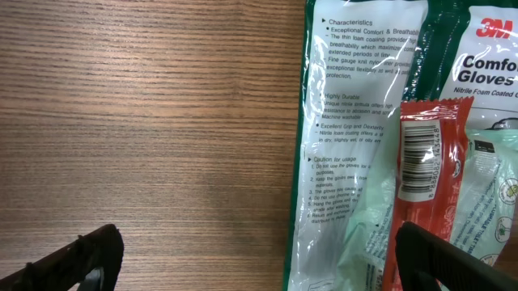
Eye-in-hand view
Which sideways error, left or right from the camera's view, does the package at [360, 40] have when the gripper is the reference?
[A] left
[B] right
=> [B]
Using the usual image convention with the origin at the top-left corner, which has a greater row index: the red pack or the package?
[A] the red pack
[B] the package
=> [A]
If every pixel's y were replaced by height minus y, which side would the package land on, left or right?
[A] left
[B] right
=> [B]
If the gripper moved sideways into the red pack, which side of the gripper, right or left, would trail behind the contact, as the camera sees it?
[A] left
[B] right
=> [A]
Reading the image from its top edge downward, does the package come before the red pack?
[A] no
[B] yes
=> [B]
